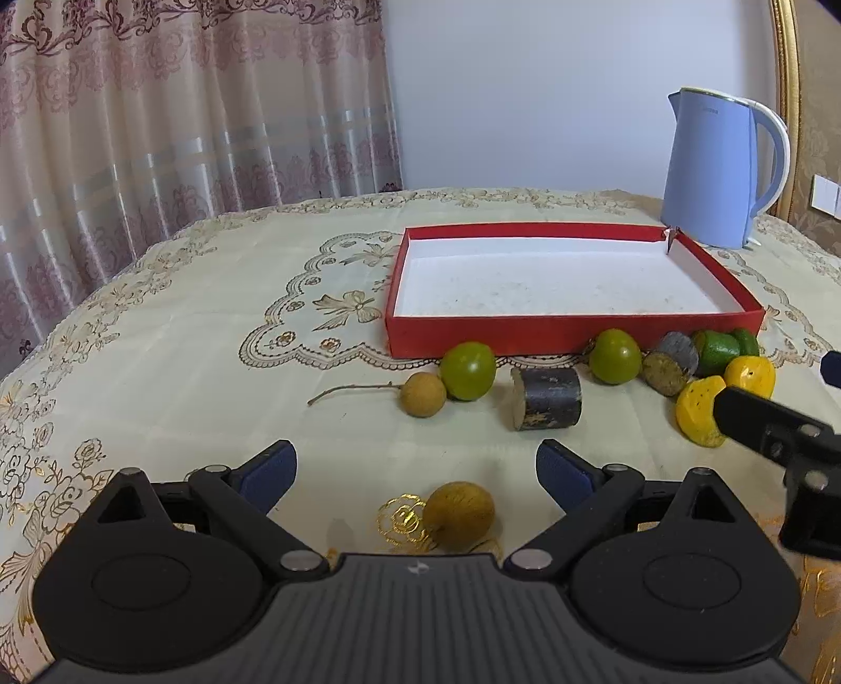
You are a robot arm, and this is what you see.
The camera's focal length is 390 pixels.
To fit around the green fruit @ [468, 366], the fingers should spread 3.4 centimeters.
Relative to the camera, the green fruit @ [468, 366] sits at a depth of 22.6 centimeters.
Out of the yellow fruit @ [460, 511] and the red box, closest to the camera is the yellow fruit.
